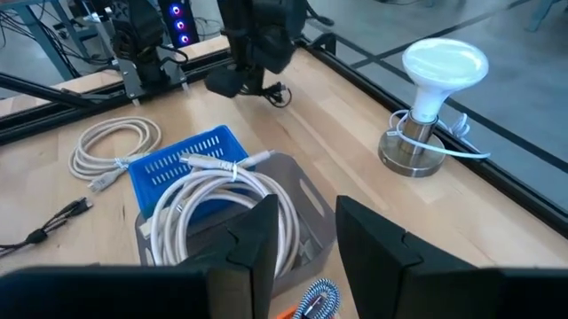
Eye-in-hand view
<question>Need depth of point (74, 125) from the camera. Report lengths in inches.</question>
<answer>~22.7 inches</answer>
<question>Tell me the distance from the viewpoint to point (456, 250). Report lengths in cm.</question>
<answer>~35.1 centimetres</answer>
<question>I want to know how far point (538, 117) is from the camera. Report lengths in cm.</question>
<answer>~173.0 centimetres</answer>
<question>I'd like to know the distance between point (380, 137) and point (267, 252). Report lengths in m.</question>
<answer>~0.454 metres</answer>
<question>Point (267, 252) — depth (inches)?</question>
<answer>~3.0 inches</answer>
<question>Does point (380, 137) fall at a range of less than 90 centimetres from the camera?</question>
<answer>yes</answer>
